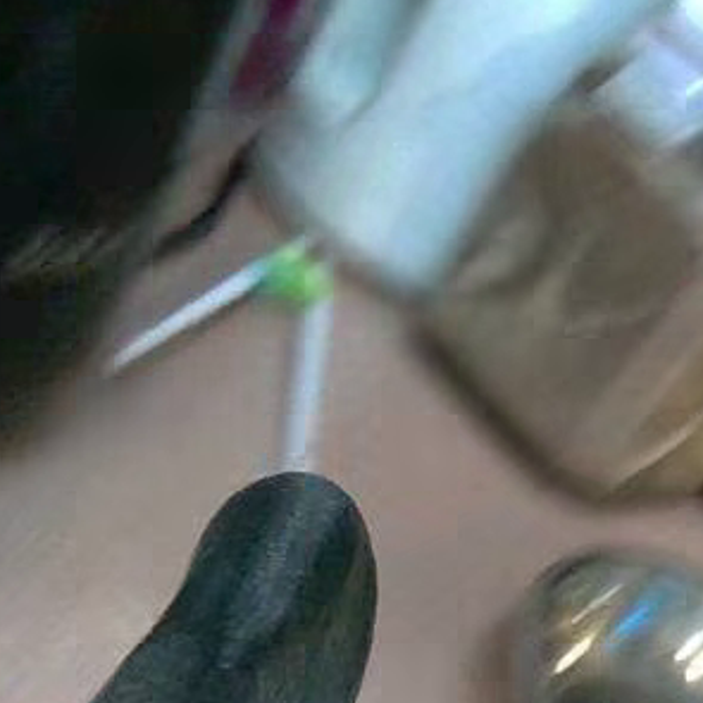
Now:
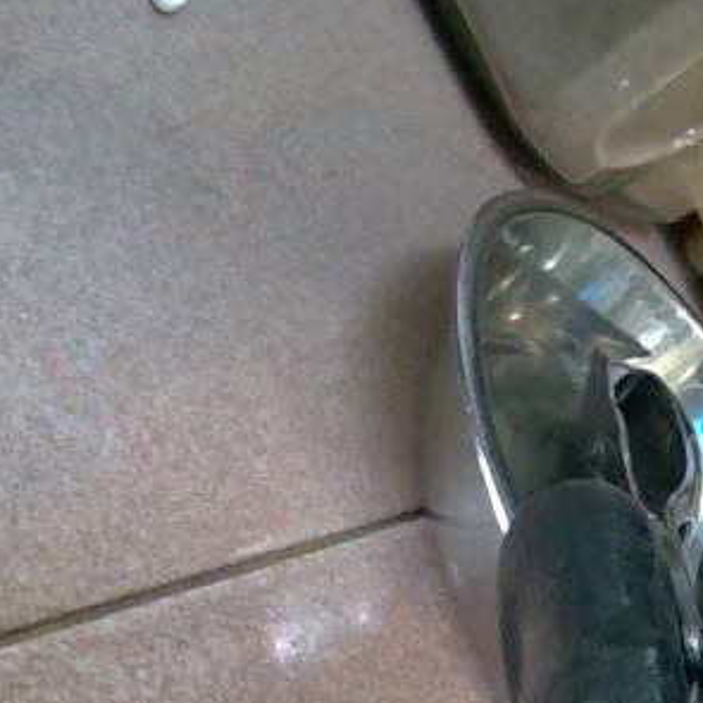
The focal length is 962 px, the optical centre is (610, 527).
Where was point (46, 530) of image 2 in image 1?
out of view
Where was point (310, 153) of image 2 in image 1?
[409, 546]
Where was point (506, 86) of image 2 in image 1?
[540, 436]
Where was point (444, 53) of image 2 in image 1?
[490, 424]
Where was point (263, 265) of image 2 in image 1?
[392, 642]
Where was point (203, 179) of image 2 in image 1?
hidden
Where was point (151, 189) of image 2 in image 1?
hidden
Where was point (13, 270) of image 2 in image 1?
out of view
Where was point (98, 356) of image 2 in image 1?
out of view
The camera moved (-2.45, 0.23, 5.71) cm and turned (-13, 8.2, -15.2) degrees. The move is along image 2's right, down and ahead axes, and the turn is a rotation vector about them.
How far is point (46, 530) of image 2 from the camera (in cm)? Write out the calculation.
Match in image 1: out of view, so can't triangulate
Depth ≈ 11.3 cm
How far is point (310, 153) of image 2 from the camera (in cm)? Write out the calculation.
Match in image 1: (409, 546)
Lens distortion: small
Without the rotation = (409, 546) rotated by (13, -8.2, 15.2) degrees = (285, 246)
Parallax in y = 246 - 153 = 93 px
Pixels from centre = 246 - 527 = -281 px
Depth = (focal length × move down - pixels from centre × move ahead) / parallax = (962 × 0.23 - (-281) × 5.71) / 93 = (221.26 - (-1604.51)) / 93 = 1825.77 / 93 = 19.6 cm
